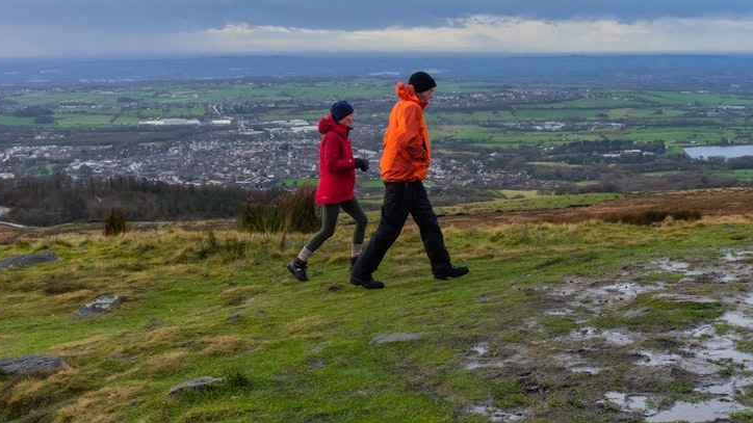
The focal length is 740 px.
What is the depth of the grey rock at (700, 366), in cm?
483.6
